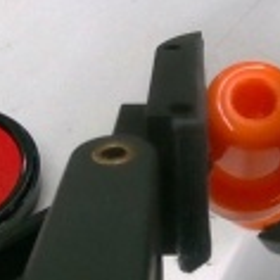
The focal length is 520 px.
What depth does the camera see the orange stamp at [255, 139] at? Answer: 9.6 centimeters
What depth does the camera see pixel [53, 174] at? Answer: 22.5 centimeters
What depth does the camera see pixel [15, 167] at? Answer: 21.1 centimeters
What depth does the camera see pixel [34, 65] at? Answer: 26.8 centimeters
